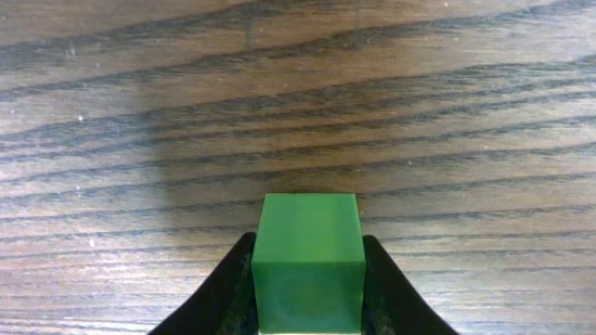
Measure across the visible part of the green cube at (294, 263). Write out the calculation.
Real span ≈ 2.4 cm
Edge pixels: (251, 263), (364, 263)
Span in the image = 364 - 251 = 113 px
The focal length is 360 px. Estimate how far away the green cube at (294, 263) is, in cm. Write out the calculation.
Depth = focal length × real span / span in the image = 360 × 2.4 / 113 = 7.6 cm
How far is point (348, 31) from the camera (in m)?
0.082
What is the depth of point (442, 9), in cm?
7.9
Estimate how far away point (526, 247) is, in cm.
10.7
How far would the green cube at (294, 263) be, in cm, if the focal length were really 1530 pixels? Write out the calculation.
Depth = focal length × real span / span in the image = 1530 × 2.4 / 113 = 32.5 cm
